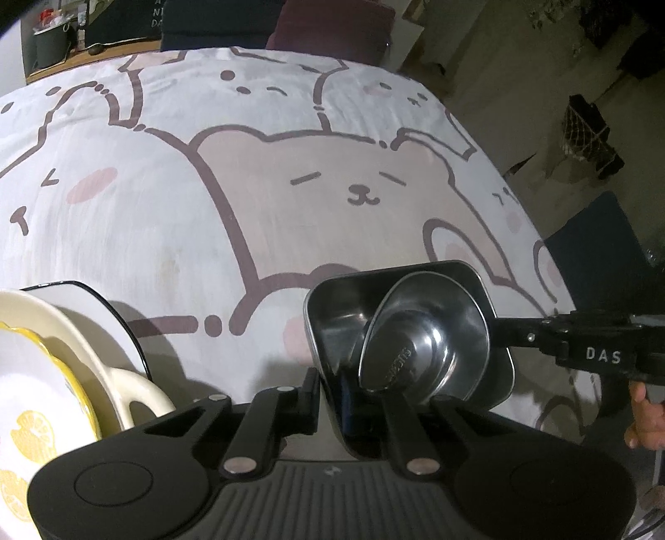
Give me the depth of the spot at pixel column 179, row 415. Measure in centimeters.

8.1 cm

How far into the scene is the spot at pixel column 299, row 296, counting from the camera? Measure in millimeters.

223 mm

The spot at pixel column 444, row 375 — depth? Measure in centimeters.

20.2 cm

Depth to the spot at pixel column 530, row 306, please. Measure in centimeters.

32.4 cm

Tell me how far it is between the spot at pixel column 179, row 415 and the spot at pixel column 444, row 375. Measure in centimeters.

17.4 cm

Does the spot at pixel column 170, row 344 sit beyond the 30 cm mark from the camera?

no

